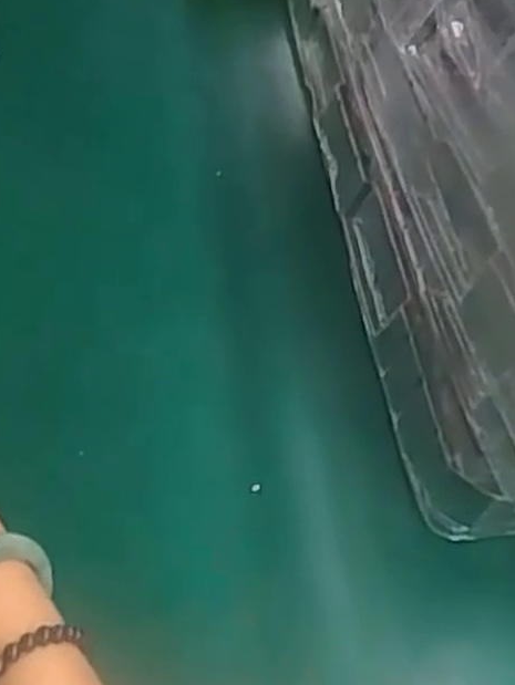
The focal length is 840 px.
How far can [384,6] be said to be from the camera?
1.282 ft

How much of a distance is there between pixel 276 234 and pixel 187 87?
16.0 cm

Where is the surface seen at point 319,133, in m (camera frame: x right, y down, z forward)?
(0.038, -0.133, 0.527)

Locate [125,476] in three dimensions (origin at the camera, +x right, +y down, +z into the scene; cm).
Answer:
(-7.6, 7.5, 47.9)

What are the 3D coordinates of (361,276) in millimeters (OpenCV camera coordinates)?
(55, -37, 462)

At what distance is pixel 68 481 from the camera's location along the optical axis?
1.576 feet

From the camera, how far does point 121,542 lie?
48.1cm

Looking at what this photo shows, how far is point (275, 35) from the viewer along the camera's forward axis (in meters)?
0.606

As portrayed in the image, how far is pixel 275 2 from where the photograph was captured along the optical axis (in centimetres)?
62.7

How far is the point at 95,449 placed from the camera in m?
0.478

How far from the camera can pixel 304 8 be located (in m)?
0.588

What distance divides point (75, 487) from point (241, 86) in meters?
0.300

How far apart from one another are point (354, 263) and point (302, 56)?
7.66 inches

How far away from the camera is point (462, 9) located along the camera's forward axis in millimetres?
316

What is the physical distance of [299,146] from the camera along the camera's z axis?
539mm
